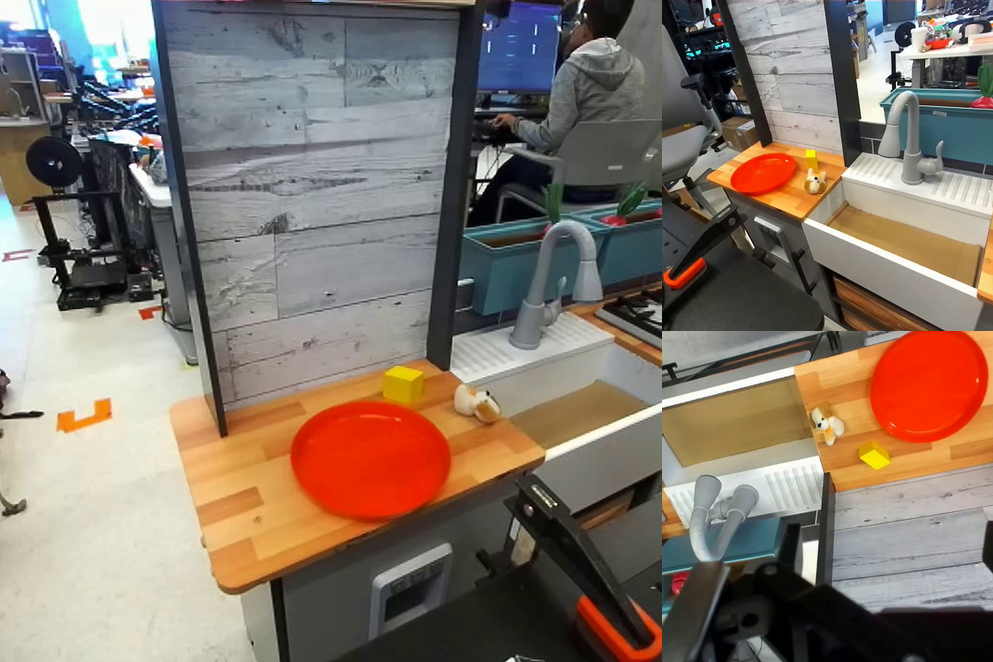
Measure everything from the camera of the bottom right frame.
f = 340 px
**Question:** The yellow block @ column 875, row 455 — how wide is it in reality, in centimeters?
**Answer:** 3.8

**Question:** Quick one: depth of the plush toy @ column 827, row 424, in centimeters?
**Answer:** 53.9

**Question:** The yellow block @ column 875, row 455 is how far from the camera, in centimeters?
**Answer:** 56.8

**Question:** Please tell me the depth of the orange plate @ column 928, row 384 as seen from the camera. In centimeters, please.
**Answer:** 53.1

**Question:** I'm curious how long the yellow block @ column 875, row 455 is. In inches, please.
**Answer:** 2.2

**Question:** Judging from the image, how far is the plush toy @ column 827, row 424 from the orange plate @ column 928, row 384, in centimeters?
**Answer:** 17.1

